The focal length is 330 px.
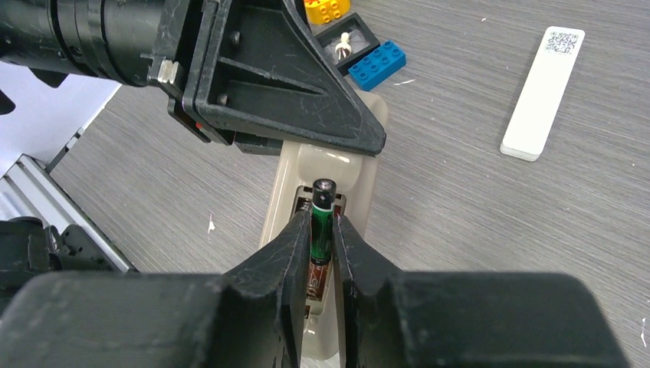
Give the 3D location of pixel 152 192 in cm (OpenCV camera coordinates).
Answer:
(-24.0, 1.0, 45.2)

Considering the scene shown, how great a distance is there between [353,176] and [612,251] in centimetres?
27.2

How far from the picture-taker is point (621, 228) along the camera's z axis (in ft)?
0.941

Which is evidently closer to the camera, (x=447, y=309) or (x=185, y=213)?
(x=447, y=309)

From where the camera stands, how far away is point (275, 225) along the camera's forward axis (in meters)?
0.163

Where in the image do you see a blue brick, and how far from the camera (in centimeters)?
(375, 65), 39.5 centimeters

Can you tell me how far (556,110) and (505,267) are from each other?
0.160 metres

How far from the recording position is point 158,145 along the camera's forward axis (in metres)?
0.481

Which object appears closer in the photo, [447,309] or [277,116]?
[447,309]

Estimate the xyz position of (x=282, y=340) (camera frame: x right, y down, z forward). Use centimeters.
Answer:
(-1.1, 3.7, 7.8)

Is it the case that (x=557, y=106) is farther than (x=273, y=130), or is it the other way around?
(x=557, y=106)

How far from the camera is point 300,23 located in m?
0.150

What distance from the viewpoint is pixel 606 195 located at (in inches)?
11.73

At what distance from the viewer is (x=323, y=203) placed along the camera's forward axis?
0.448ft

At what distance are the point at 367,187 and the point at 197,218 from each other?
315mm

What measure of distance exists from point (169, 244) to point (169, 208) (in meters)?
0.049

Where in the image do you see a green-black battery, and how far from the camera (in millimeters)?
(322, 218), 139 millimeters

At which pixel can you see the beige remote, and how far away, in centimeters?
[360, 172], 15.9 centimeters

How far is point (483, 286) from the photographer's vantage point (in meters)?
0.034

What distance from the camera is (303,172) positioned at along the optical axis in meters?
0.160

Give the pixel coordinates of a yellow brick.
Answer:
[326,9]
